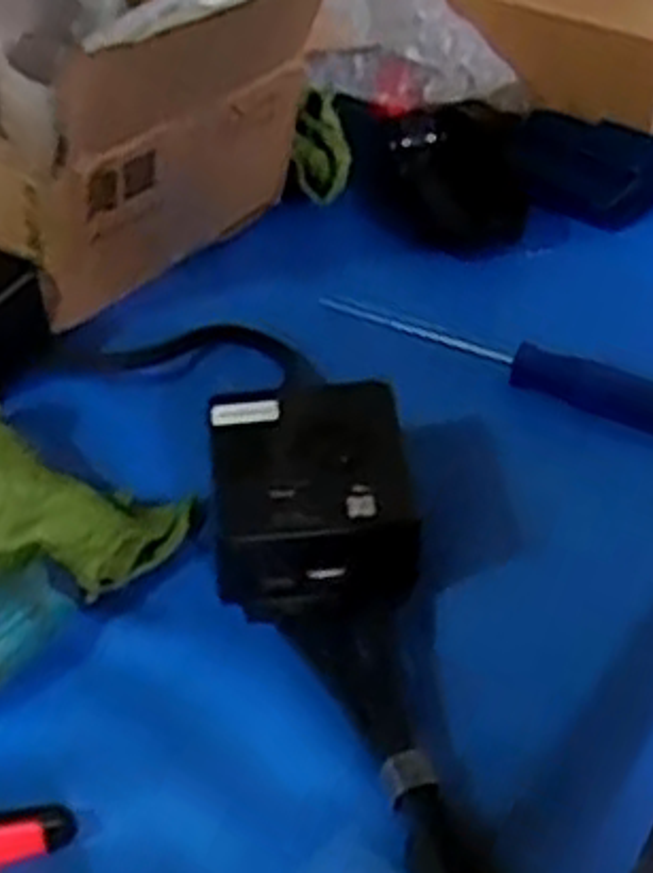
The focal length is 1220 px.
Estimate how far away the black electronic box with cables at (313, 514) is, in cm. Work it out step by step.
Opposite edges: (310, 385), (310, 611)
Physical size ~ 8.6 cm
Apparent size = 611 - 385 = 226 px
Distance from the camera = focal length * physical size / apparent size = 1220 * 8.6 / 226 = 46.4 cm
